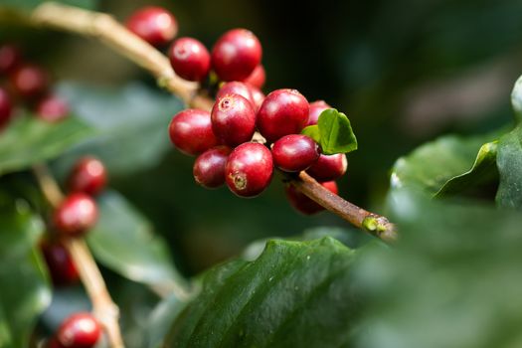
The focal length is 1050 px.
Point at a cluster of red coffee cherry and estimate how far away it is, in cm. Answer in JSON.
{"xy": [241, 115], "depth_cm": 27.8}
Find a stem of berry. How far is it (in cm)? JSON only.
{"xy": [345, 209], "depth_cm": 26.9}
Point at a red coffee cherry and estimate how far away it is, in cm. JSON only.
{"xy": [249, 169], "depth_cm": 26.9}
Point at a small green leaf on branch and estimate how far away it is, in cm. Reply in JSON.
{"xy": [332, 132], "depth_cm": 27.7}
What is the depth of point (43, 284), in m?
0.362
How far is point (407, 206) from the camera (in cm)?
21.4
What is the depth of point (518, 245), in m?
0.205
